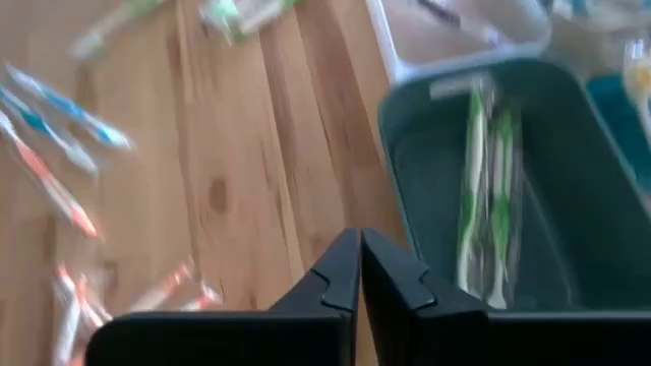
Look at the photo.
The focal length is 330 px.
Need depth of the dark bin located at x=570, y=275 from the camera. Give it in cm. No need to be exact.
~26 cm
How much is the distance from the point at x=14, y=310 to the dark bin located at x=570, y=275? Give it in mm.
~459 mm
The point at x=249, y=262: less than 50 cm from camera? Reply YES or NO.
YES
